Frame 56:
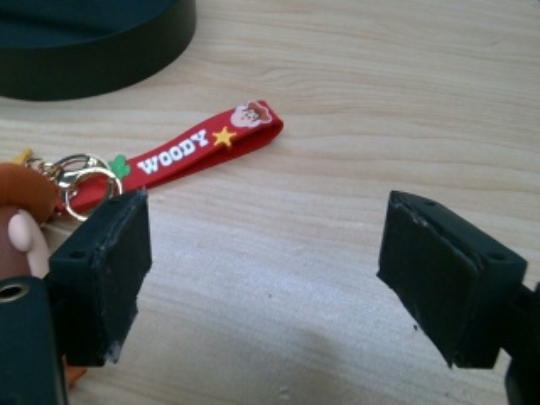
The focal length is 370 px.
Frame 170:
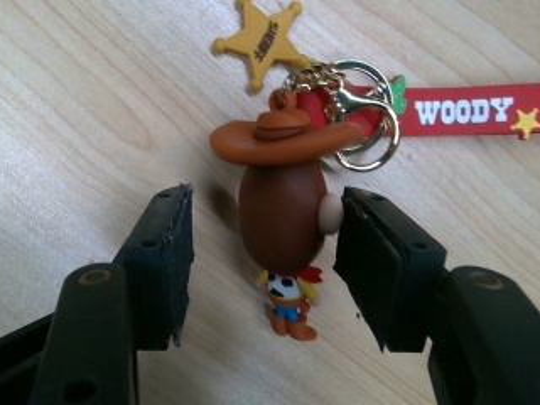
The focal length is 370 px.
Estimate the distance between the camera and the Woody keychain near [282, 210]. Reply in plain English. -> From the viewpoint of this photo, the Woody keychain near [282, 210] is 82 millimetres away.
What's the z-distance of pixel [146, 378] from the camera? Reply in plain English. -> The estimated depth of pixel [146, 378] from the camera is 118 millimetres.
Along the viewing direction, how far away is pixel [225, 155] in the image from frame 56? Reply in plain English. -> Seen from the camera, pixel [225, 155] in the image from frame 56 lies at a depth of 165 millimetres.
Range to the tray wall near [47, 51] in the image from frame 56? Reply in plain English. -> The tray wall near [47, 51] in the image from frame 56 lies at roughly 156 millimetres from the camera.
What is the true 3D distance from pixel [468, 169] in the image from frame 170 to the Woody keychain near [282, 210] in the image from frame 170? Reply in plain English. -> The distance of pixel [468, 169] in the image from frame 170 from the Woody keychain near [282, 210] in the image from frame 170 is about 94 millimetres.
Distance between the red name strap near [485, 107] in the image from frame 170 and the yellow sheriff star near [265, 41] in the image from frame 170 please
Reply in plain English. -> The red name strap near [485, 107] in the image from frame 170 and the yellow sheriff star near [265, 41] in the image from frame 170 are 78 millimetres apart.
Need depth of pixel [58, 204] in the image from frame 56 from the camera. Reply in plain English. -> In camera coordinates, pixel [58, 204] in the image from frame 56 has a depth of 134 millimetres.
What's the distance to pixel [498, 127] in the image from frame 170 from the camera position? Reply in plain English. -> The distance from the camera to pixel [498, 127] in the image from frame 170 is 132 millimetres.
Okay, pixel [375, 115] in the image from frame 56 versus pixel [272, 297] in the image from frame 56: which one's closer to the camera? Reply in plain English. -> The nearer to the camera, of pixel [375, 115] in the image from frame 56 and pixel [272, 297] in the image from frame 56, is pixel [272, 297] in the image from frame 56.
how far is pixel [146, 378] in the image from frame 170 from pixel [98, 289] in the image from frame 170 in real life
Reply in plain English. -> The actual distance between pixel [98, 289] in the image from frame 170 and pixel [146, 378] in the image from frame 170 is close to 72 millimetres.
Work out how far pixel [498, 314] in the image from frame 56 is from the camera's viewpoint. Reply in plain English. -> The distance between the lens and pixel [498, 314] in the image from frame 56 is 71 millimetres.
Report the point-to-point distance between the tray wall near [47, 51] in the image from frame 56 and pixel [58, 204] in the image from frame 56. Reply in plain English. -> The direct distance between the tray wall near [47, 51] in the image from frame 56 and pixel [58, 204] in the image from frame 56 works out to 75 millimetres.
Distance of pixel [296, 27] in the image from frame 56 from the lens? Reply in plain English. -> From where the picture was taken, pixel [296, 27] in the image from frame 56 is about 238 millimetres away.
